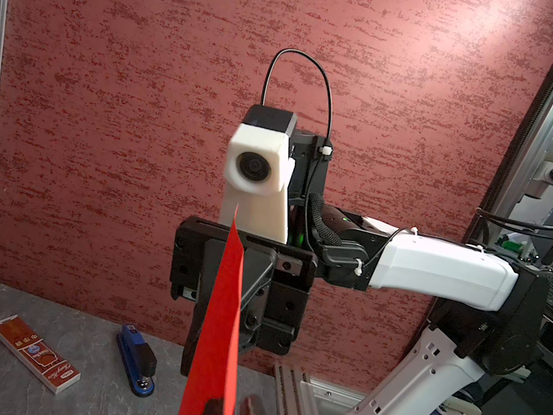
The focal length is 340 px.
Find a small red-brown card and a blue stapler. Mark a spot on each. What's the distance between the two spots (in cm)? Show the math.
Small red-brown card: pixel (15, 334), depth ≈ 63.1 cm
Blue stapler: pixel (139, 359), depth ≈ 62.5 cm
Offset across the image ≈ 23.7 cm
Depth offset = 63.1 − 62.5 = 0.6 cm
Straight-line distance = √(offset across the image² + depth offset²) = √(23.7² + 0.6²) = 23.7 cm
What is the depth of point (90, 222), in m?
0.735
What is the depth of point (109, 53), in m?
0.645
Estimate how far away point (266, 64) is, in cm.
64.0
